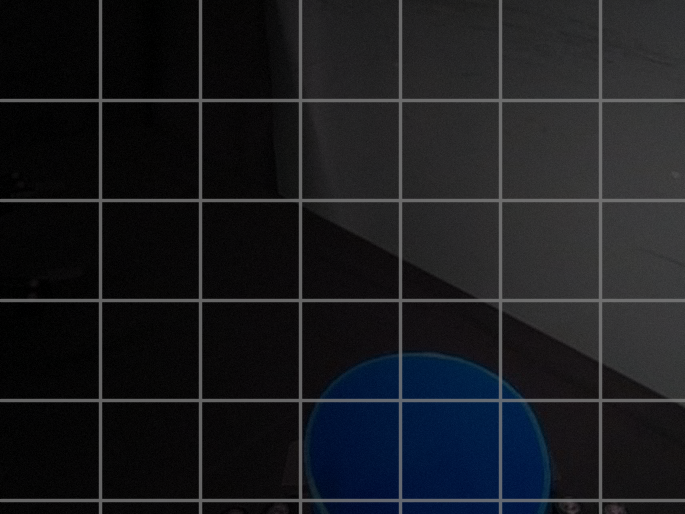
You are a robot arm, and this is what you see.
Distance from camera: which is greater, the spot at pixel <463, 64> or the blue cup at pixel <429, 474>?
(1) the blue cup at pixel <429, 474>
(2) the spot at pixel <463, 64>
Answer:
(2)
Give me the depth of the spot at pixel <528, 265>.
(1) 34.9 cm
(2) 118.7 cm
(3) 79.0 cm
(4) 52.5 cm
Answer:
(3)
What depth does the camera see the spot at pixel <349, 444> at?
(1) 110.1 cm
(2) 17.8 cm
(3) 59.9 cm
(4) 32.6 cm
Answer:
(2)
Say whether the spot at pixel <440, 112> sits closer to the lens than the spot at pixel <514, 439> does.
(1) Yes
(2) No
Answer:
(2)
